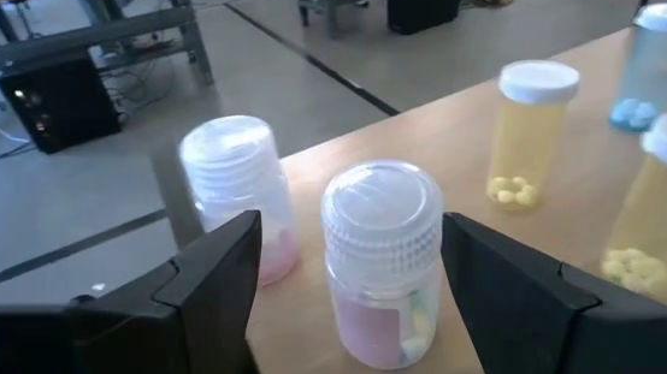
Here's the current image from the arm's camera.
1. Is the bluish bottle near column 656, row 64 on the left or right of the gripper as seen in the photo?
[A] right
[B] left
A
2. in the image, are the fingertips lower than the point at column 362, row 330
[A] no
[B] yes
A
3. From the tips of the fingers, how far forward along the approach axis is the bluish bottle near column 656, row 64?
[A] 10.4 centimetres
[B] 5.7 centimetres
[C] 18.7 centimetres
A
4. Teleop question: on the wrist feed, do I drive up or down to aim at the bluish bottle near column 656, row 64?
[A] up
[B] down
A
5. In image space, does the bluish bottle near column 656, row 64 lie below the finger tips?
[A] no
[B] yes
A
